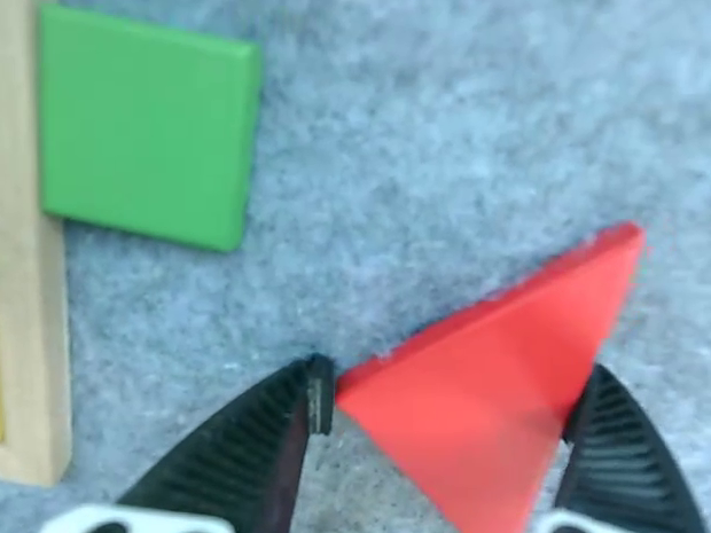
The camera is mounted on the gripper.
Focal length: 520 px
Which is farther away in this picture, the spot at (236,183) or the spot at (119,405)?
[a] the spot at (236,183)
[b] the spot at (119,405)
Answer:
b
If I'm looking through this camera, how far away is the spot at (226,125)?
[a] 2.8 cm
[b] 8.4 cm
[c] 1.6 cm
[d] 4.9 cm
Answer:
b
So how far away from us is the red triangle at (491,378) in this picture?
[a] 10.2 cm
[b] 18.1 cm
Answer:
a
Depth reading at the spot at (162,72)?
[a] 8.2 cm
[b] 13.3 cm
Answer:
a
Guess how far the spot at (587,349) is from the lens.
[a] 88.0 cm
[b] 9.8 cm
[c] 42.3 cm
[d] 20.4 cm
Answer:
b
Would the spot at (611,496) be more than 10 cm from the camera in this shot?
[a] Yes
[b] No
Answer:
b
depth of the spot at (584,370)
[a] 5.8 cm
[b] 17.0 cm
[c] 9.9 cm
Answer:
c
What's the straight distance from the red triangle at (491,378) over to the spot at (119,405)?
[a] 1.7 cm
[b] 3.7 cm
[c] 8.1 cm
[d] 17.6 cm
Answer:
c
